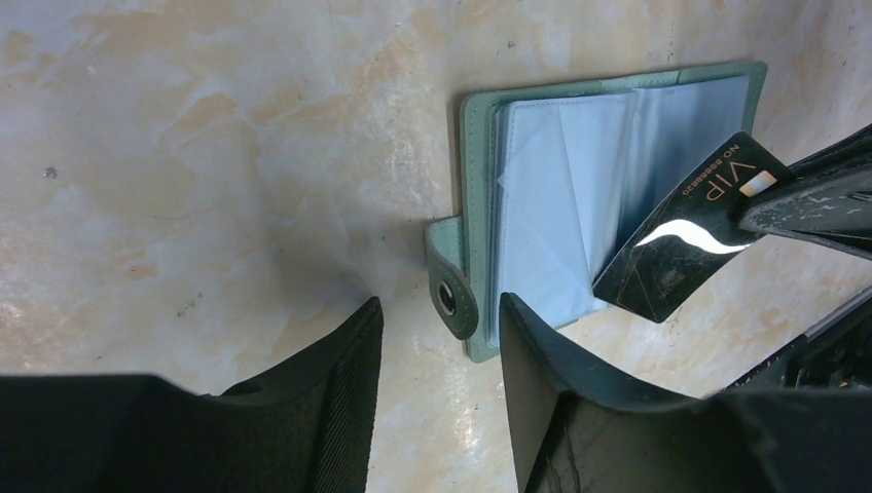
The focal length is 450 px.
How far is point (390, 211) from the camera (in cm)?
14.4
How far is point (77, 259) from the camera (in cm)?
10.8
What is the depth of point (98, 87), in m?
0.099
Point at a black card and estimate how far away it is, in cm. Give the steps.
Position in the image: (688, 238)
Edge pixels: (623, 308), (773, 157)
Apparent size = sqrt((773 - 623)^2 + (308 - 157)^2) = 213 px
Real size: about 8.4 cm
Depth = focal length * real size / apparent size = 450 * 8.4 / 213 = 17.7 cm
